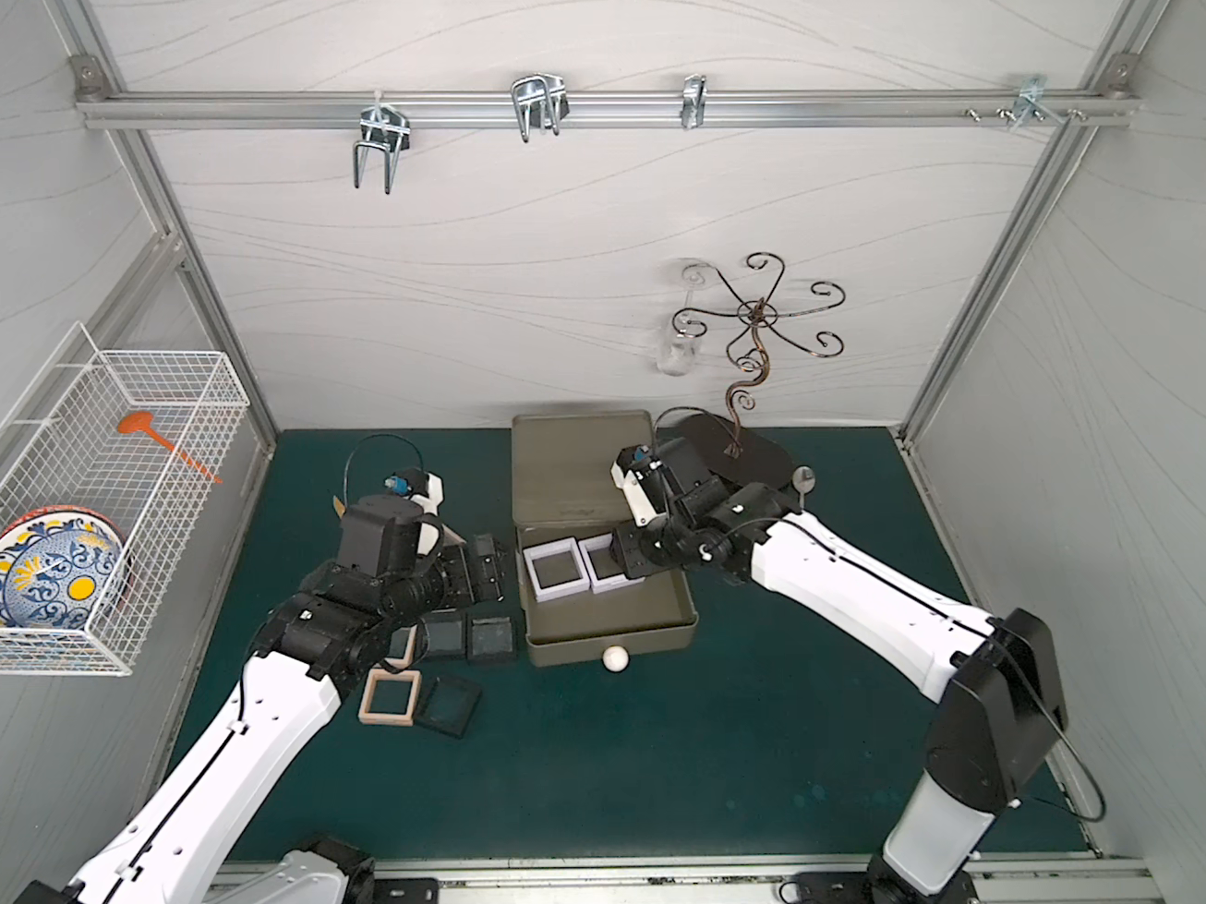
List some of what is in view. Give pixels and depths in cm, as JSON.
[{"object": "blue yellow patterned plate", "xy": [47, 566], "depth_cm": 63.3}, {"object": "metal single hook", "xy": [693, 103], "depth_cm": 79.9}, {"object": "white wire basket", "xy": [63, 541], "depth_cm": 63.3}, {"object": "orange plastic spoon", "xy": [138, 422], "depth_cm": 79.4}, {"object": "clear wine glass", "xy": [691, 277], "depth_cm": 97.4}, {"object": "aluminium top rail", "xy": [693, 103], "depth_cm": 79.9}]
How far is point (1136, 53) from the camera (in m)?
0.778
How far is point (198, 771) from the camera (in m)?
0.444
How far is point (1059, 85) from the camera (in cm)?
79.7
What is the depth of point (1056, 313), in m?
0.919
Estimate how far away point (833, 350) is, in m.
0.884
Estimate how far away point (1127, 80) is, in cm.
79.3
